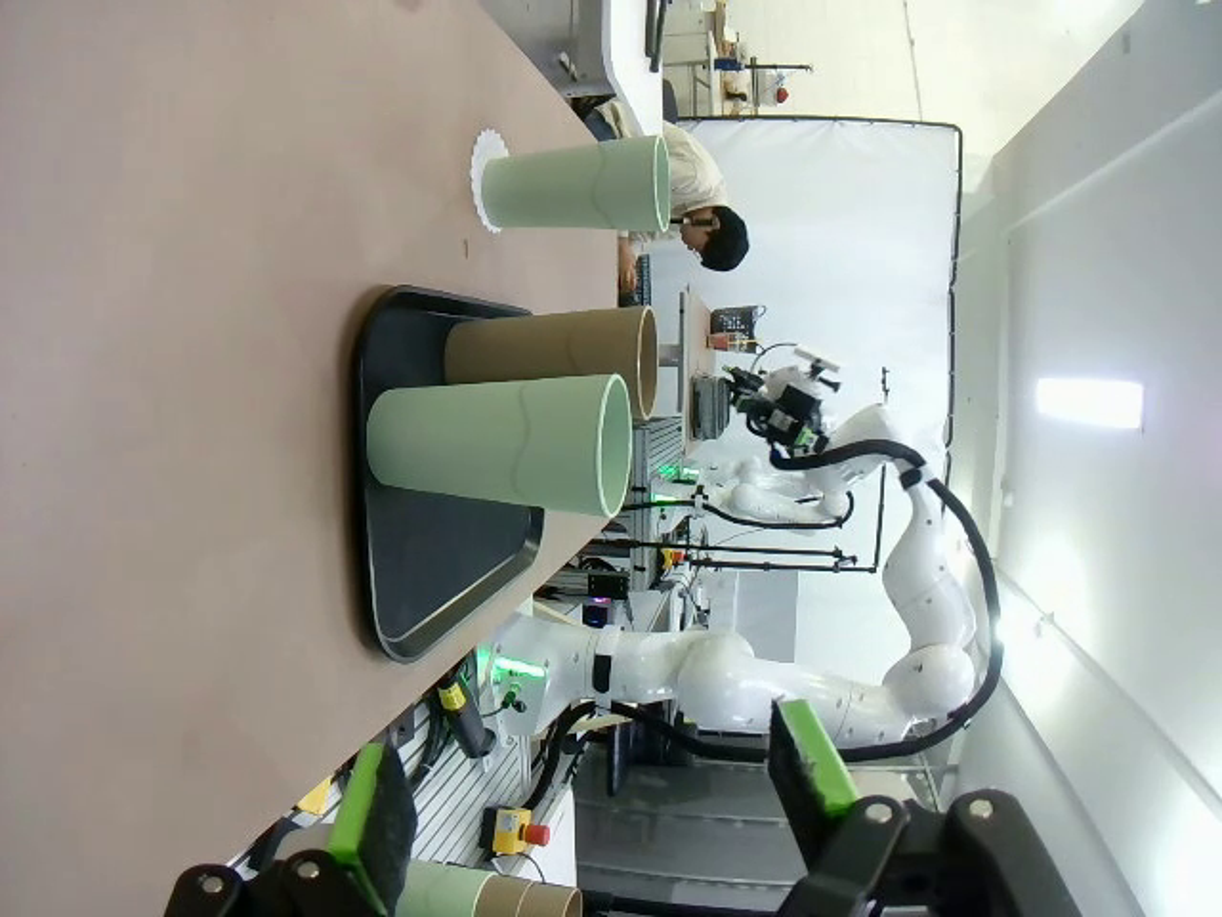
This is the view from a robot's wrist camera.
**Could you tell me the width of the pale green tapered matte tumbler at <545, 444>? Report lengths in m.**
0.068 meters

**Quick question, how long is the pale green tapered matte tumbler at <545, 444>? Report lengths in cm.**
16.5 centimeters

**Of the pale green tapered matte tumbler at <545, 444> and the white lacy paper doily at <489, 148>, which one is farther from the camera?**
the white lacy paper doily

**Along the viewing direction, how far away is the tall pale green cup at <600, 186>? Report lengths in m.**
0.535 meters

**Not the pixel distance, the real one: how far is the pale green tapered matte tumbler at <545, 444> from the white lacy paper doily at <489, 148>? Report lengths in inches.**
13.7 inches

